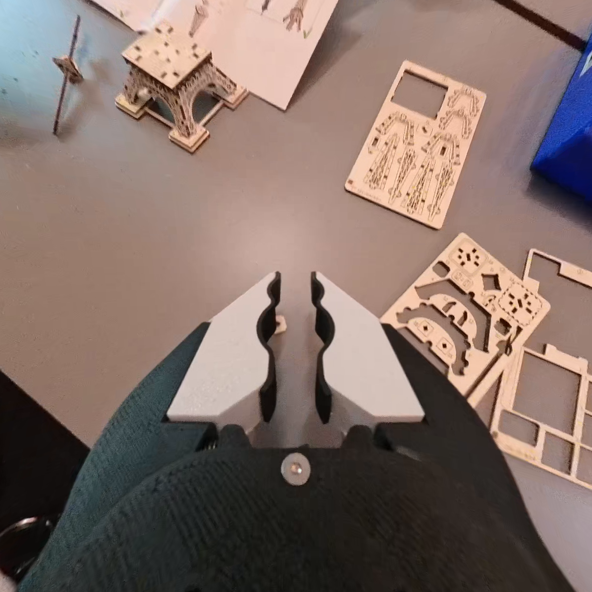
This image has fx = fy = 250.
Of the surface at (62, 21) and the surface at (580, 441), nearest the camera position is the surface at (580, 441).
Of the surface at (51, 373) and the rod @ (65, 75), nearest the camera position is the surface at (51, 373).
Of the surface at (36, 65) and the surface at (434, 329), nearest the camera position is the surface at (434, 329).
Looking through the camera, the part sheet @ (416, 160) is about twenty-three centimetres away.
